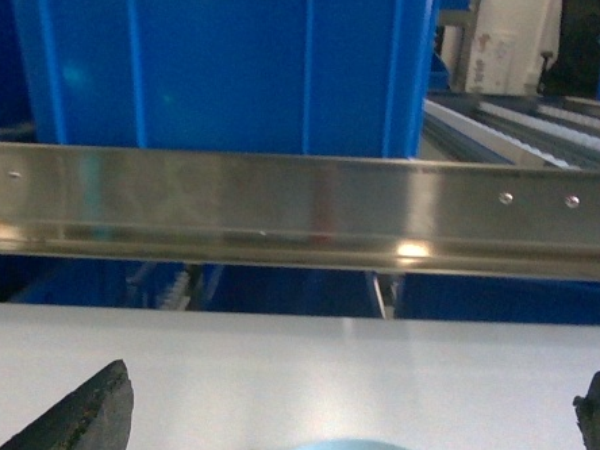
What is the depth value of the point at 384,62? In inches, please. 16.9in, roughly.
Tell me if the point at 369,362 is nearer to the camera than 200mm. no
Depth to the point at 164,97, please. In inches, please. I'd say 17.4in.
